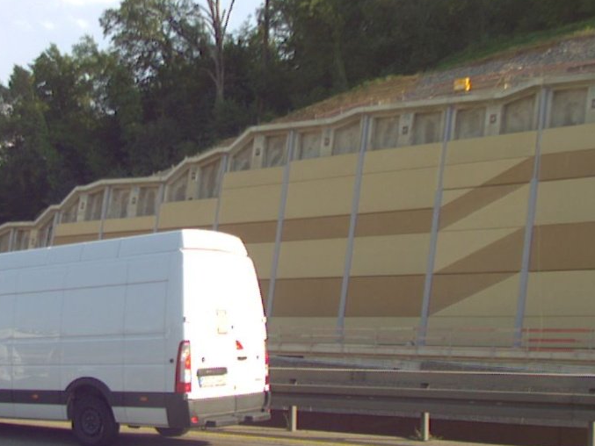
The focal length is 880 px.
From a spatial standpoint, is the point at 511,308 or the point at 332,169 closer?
the point at 511,308

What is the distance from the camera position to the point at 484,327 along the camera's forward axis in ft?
168

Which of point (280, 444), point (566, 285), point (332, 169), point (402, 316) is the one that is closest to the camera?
point (280, 444)

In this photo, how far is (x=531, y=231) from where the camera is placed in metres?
51.5

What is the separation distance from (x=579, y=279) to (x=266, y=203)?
19.1m

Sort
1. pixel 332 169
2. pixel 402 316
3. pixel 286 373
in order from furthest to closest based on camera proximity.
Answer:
pixel 332 169, pixel 402 316, pixel 286 373

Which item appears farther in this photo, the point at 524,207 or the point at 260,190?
the point at 260,190

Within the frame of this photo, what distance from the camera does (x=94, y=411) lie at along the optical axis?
1092 centimetres

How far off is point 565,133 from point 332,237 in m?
13.5

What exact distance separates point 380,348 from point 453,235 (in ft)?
24.0

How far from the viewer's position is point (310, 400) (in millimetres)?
12788

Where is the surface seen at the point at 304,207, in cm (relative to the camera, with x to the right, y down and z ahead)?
(31, -91, 5781)

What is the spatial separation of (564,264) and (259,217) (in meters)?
18.5

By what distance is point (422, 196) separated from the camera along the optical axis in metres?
54.6

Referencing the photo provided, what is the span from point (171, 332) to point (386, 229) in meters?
45.1

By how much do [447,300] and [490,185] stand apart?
6582 millimetres

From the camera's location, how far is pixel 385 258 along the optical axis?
179ft

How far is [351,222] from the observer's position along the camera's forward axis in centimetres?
5615

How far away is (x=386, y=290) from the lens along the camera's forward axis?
54.0 m

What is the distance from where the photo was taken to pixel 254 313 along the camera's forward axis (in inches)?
459

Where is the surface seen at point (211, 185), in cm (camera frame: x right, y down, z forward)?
(-602, -256, 6258)

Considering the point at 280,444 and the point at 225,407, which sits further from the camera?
the point at 280,444

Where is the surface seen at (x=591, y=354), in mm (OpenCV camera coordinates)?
(13206, 6113, 44811)
